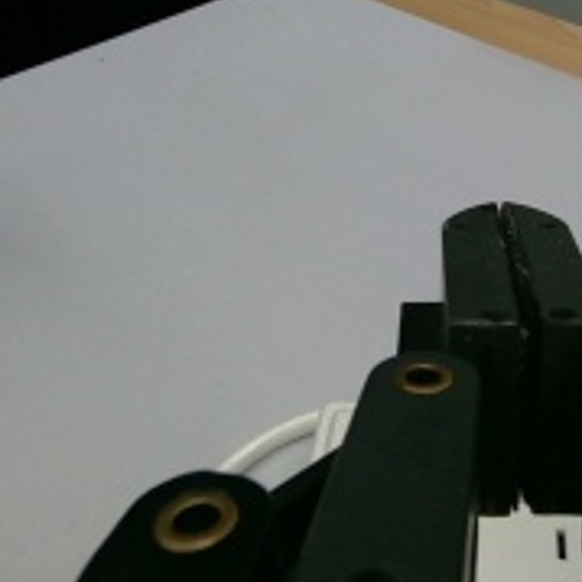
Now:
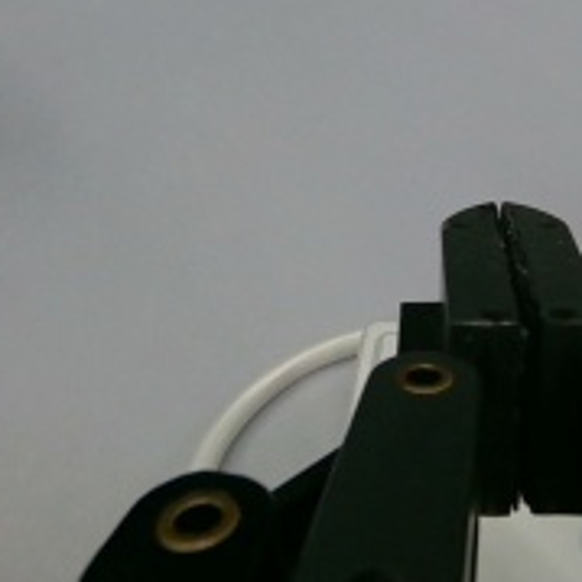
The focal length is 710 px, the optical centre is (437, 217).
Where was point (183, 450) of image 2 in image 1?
hidden
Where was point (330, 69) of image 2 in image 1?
[299, 182]
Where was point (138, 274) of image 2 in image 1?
[129, 367]
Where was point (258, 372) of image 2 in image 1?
[232, 449]
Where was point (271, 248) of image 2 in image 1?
[245, 341]
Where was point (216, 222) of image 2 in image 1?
[198, 319]
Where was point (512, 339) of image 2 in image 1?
on the gripper
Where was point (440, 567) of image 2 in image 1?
on the gripper
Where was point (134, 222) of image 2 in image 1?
[127, 321]
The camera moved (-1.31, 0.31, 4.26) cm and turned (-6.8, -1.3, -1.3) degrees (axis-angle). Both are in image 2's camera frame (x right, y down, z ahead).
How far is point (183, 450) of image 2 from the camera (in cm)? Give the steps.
In image 1: hidden, so can't triangulate
Depth by eye ≈ 18.4 cm
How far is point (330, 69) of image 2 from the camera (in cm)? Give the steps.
In image 1: (299, 182)
Lens distortion: small
With the camera's turn undone = (299, 182) rotated by (6.8, 1.3, 1.3) degrees = (316, 94)
Shift in y = 94 - 69 = 25 px
Pixels from centre = 94 - 217 = -123 px
Depth = (focal length * move down - pixels from centre * move ahead) / shift = (710 * 0.31 - (-123) * 4.26) / 25 = (220.1 - (-523.98)) / 25 = 744.08 / 25 = 29.8 cm
